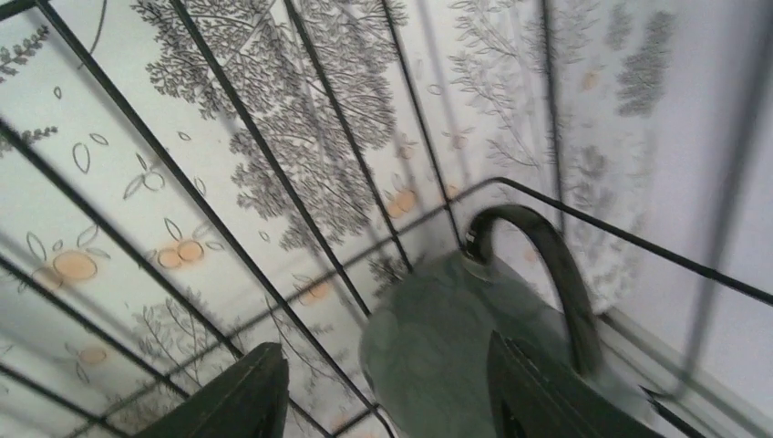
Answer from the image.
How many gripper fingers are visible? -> Two.
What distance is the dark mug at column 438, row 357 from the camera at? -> 14.2 cm, roughly.
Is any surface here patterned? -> Yes, with leaves and sprigs.
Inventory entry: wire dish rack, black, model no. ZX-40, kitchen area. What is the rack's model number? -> The rack's model number is ZX-40.
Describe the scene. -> A dark grey-green mug with a curved handle sits tilted among the thin dark bars of a wire rack. Behind the bars is a pale surface printed with leaves, sprigs and small orange fruit-like shapes. Two dark gripper fingers reach in from the bottom edge.
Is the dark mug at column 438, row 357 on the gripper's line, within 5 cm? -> Yes.
